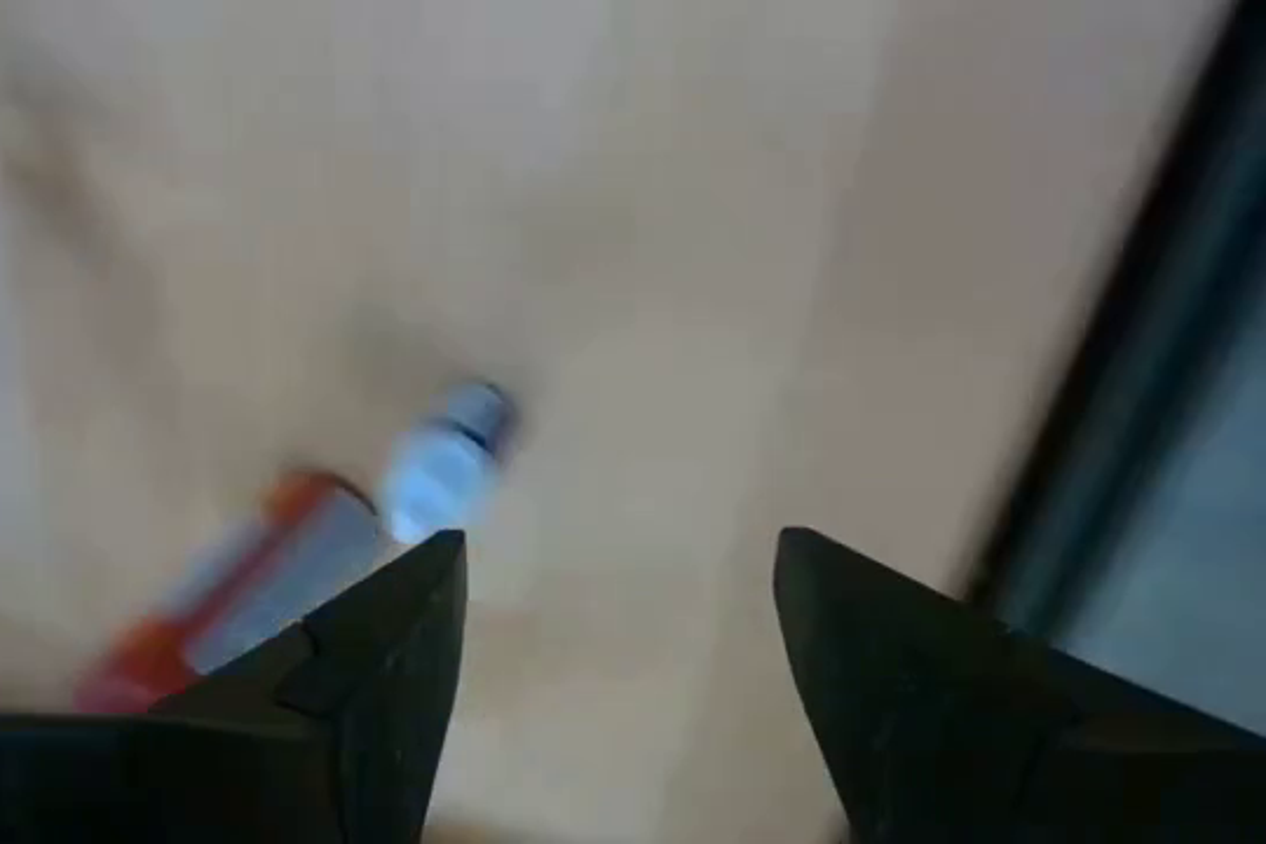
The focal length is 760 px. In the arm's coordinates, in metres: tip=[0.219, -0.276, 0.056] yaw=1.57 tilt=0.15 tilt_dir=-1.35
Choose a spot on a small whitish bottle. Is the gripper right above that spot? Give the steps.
Small whitish bottle: pixel (448, 460)
Spot straight below the gripper: (620, 393)
Gap right in the picture: about -0.033 m
Gap up in the picture: about -0.004 m
Picture right, in the arm's axes = (cos(yaw), sin(yaw)) = (cos(1.57), sin(1.57)) = (0.001, 1.000)
Picture up, in the arm's axes = (-sin(yaw), cos(yaw)) = (-1.000, 0.001)
Move = gap right * picture right + gap up * picture up = -0.033 * (0.001, 1.000) + (-0.004) * (-1.000, 0.001) = (0.004, -0.033) m
New position = tip + move = (0.219, -0.276) + (0.004, -0.033) = (0.223, -0.309) m
Length of the move = sqrt(0.004^2 + (-0.033)^2) = 0.033 m
Lined up (within 0.02 m)? 0.033 >= 0.02, so no
